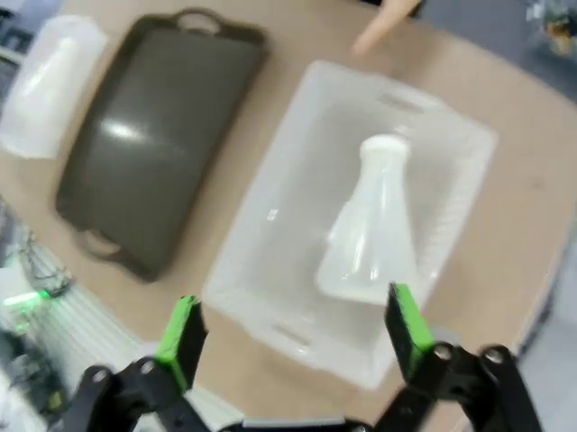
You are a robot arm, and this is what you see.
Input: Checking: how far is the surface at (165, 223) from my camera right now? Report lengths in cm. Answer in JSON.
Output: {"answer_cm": 44.5}
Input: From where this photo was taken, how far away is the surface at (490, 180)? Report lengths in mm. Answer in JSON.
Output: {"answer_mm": 343}
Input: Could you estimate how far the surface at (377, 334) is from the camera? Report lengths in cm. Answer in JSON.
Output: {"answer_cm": 37.2}
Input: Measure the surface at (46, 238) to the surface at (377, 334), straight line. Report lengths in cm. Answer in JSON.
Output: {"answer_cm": 61.3}
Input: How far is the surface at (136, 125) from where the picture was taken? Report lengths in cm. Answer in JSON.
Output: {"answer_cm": 46.4}
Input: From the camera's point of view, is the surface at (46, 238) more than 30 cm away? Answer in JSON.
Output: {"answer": true}
